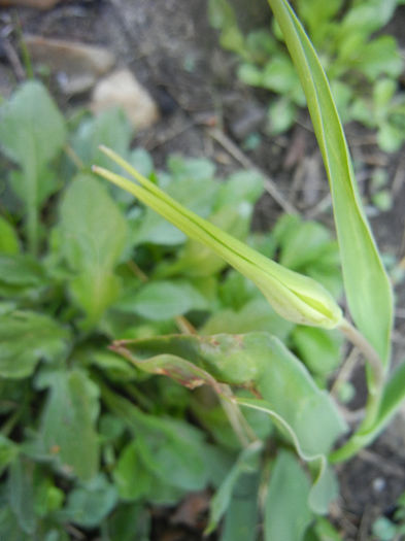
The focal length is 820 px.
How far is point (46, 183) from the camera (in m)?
0.35
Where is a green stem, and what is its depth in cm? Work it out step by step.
Location: (371, 398)
Edges: (356, 453), (365, 338)
Size in the image = √((365 - 356)² + (453 - 338)²) = 115 px
True size ≈ 3.9 cm
Depth = focal length × true size / size in the image = 820 × 3.9 / 115 = 27.8 cm
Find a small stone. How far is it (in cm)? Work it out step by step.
Location: (70, 61)
Edges: (25, 42), (105, 72)
Size in the image = √((105 - 25)² + (72 - 42)²) = 85 px
True size ≈ 4.3 cm
Depth = focal length × true size / size in the image = 820 × 4.3 / 85 = 41.5 cm
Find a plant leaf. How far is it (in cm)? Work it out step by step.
Location: (259, 378)
Edges: (121, 341), (335, 438)
Size in the image = √((335 - 121)² + (438 - 341)²) = 235 px
True size ≈ 7.0 cm
Depth = focal length × true size / size in the image = 820 × 7.0 / 235 = 24.4 cm
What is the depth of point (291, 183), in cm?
43.5
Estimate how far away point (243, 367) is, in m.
0.23
